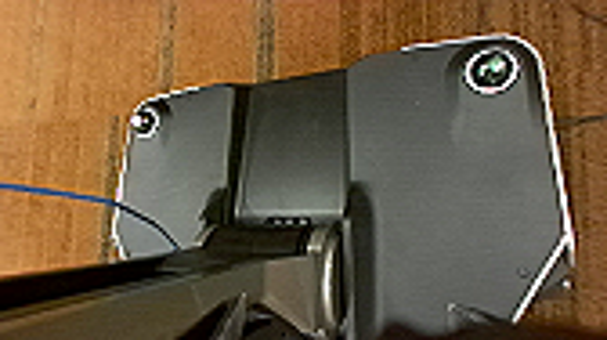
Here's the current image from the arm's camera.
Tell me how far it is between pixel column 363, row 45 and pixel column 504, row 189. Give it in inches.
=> 19.0
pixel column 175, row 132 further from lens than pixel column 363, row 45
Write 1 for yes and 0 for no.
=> 0
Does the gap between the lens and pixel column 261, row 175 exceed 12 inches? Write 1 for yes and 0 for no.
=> 1
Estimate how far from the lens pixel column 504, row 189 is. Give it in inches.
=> 14.6
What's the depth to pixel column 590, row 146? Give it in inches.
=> 22.0
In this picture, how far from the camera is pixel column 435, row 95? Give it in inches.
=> 16.2
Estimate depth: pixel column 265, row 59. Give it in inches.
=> 32.2
